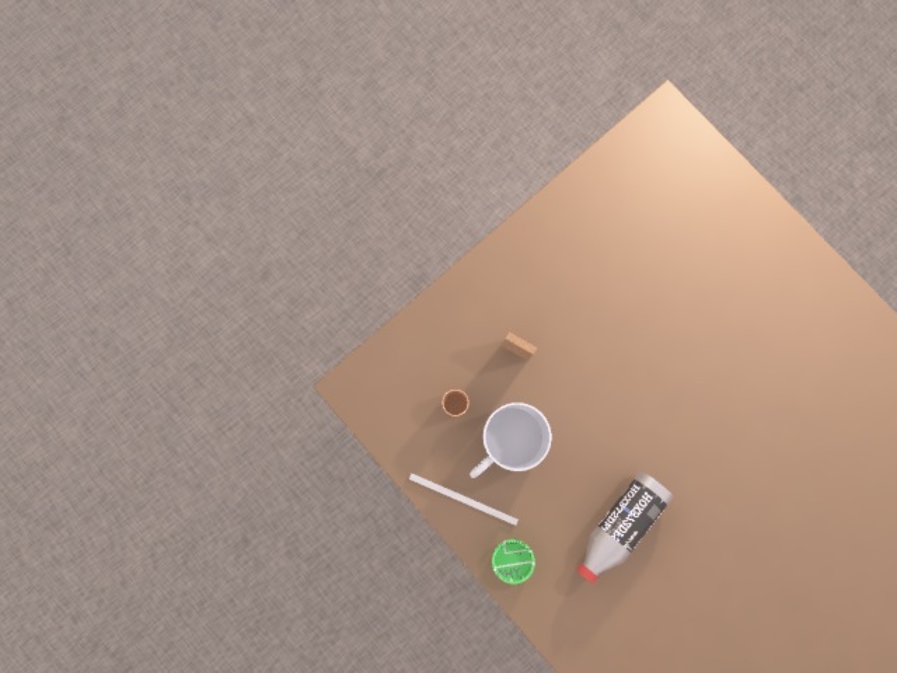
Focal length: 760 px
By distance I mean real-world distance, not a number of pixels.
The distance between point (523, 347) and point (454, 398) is 14.3 centimeters.
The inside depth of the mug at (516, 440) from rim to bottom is 7.3 centimeters.
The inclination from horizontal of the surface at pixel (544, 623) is 0 degrees.
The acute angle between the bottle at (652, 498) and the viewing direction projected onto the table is 44 degrees.
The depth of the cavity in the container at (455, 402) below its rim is 4.2 centimeters.
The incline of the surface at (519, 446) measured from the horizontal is 0 degrees.
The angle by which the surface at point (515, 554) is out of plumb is 90 degrees.
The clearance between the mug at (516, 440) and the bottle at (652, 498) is 12.4 centimeters.
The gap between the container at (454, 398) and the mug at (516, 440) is 3.3 centimeters.
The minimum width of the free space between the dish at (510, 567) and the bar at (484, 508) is 2.0 centimeters.
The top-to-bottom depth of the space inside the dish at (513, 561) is 1.9 centimeters.
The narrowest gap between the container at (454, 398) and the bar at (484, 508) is 10.1 centimeters.
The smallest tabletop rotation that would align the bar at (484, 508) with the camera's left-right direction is 23 degrees.
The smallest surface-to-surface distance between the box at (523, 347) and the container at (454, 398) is 9.3 centimeters.
